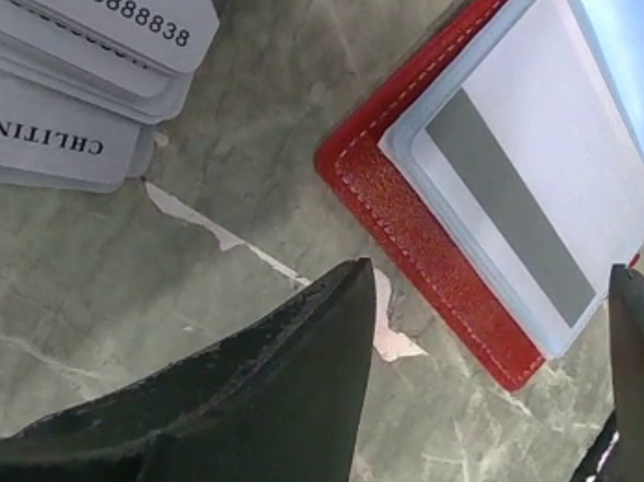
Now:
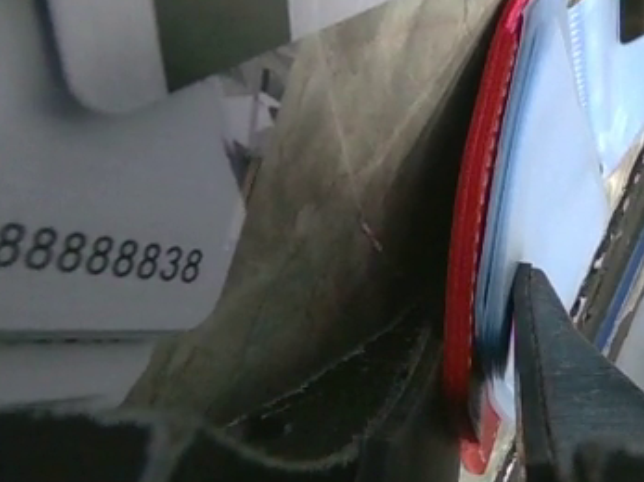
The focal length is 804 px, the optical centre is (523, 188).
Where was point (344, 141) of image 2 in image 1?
[348, 48]
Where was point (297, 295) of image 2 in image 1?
[315, 146]
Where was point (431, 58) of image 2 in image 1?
[426, 11]
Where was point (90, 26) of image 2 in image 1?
out of view
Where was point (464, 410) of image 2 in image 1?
on the gripper
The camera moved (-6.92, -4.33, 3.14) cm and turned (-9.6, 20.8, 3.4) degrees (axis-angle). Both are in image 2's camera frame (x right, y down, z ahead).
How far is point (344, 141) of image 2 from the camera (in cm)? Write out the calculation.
Same point in image 1: (348, 48)
Lens distortion: small
Corrected for the turn = (348, 48) rotated by (9.6, -20.8, -3.4) degrees = (-35, -113)
Parallax in x = -35 − 344 = -379 px
Pixels from centre = -35 − 523 = -558 px
Depth = (focal length × move right − pixels from centre × move ahead) / parallax = (804 × (-6.92) − (-558) × 3.14) / (-379) = (-5563.68 − (-1752.12)) / (-379) = -3811.56 / (-379) = 10.1 cm
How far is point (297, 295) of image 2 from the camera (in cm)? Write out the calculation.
Same point in image 1: (315, 146)
Lens distortion: small
Corrected for the turn = (315, 146) rotated by (9.6, -20.8, -3.4) degrees = (-65, 11)
Parallax in x = -65 − 297 = -362 px
Pixels from centre = -65 − 523 = -588 px
Depth = (focal length × move right − pixels from centre × move ahead) / parallax = (804 × (-6.92) − (-588) × 3.14) / (-362) = (-5563.68 − (-1846.32)) / (-362) = -3717.36 / (-362) = 10.3 cm
